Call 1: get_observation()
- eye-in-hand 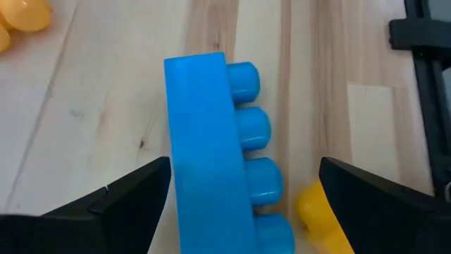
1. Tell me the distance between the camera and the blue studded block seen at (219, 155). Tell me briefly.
Estimated at 12.5 cm.
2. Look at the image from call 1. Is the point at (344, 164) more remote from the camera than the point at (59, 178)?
no
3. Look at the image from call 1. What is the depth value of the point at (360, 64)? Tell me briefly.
Roughly 17.8 cm.
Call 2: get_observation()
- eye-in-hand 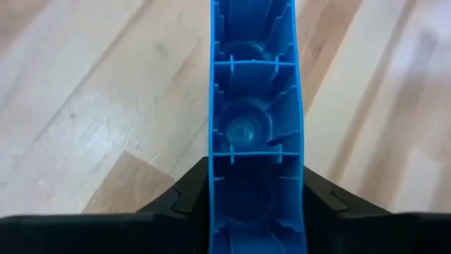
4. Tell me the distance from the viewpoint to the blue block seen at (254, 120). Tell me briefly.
About 11.4 cm.
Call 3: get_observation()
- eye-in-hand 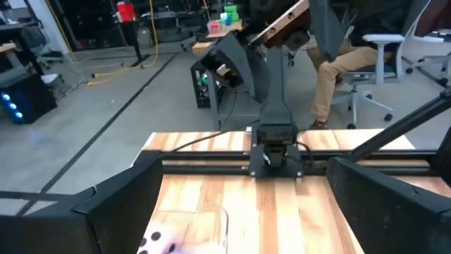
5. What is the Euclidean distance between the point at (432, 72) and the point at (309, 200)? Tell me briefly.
About 324.1 cm.
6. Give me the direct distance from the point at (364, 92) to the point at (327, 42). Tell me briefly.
About 252.6 cm, straight-line.
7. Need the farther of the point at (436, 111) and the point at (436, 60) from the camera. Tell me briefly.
The point at (436, 60).
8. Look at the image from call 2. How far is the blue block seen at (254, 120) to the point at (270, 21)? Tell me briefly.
Looks like 4.7 cm.
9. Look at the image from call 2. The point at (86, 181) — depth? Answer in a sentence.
That's 13.0 cm.
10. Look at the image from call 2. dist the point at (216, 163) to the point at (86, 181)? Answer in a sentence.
It comes to 9.2 cm.
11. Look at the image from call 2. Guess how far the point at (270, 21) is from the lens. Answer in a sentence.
The point at (270, 21) sits about 10.7 cm away.
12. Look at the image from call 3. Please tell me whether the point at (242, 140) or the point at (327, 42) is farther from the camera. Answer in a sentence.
I think the point at (242, 140).
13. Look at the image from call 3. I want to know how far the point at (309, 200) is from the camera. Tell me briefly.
49.3 cm.
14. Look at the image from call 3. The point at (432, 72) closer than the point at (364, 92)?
no
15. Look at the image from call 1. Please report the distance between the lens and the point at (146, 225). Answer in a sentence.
I'd estimate 8.1 cm.
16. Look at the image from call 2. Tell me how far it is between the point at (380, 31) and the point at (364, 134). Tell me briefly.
Roughly 9.1 cm.
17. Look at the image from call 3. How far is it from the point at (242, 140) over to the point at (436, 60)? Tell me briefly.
Around 335.7 cm, point to point.
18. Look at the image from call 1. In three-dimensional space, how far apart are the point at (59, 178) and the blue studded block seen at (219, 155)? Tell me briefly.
10.9 cm or so.
